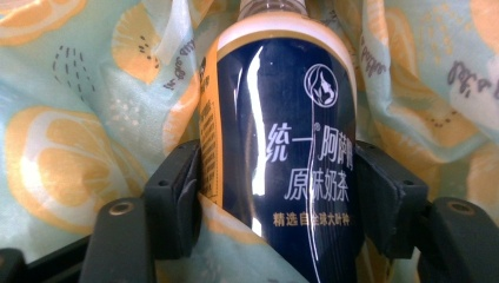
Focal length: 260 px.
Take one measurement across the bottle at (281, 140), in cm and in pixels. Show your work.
True size ≈ 5.0 cm
Edges: (201, 143), (354, 139)
Size in pixels = √((354 - 201)² + (143 - 139)²) = 153 px
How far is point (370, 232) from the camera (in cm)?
8.0
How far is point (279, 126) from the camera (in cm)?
7.3
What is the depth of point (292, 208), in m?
0.07
